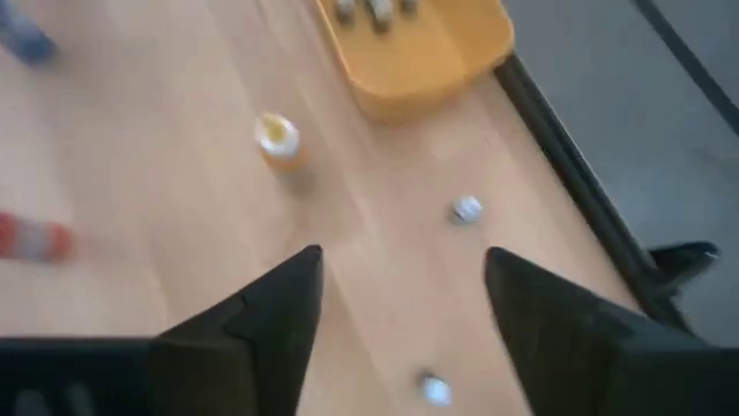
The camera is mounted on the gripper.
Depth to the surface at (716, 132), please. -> 1320 mm
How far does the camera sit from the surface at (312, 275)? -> 92 mm
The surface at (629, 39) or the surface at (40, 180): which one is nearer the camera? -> the surface at (40, 180)
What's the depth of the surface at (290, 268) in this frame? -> 90 mm
